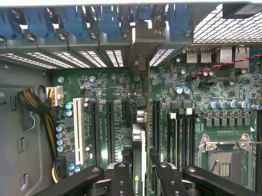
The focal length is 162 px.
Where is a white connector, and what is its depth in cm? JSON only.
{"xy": [79, 124], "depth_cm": 20.6}
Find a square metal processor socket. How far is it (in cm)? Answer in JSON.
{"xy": [223, 158], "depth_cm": 22.0}
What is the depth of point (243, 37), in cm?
16.3
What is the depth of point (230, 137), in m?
0.220
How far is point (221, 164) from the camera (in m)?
0.221
